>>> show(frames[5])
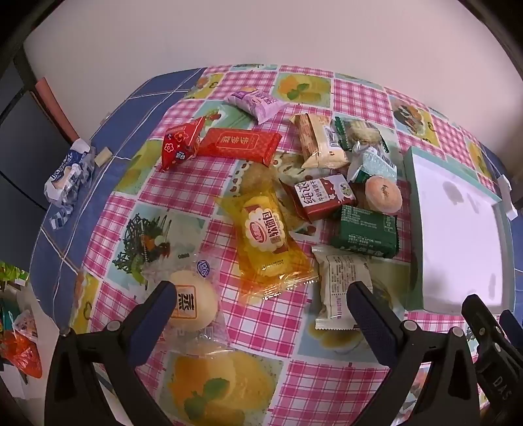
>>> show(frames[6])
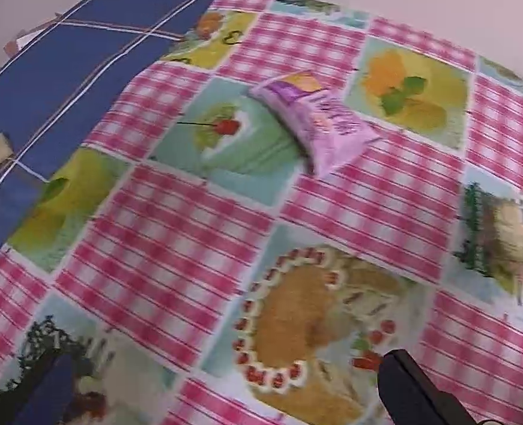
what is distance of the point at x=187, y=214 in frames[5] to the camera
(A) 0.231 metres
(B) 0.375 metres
(A)

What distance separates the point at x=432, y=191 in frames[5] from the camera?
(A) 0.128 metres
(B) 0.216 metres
(B)

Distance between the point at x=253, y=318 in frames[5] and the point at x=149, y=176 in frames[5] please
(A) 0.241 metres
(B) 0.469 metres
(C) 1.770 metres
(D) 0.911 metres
(A)

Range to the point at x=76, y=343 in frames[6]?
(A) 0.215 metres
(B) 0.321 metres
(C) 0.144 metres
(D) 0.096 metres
(A)

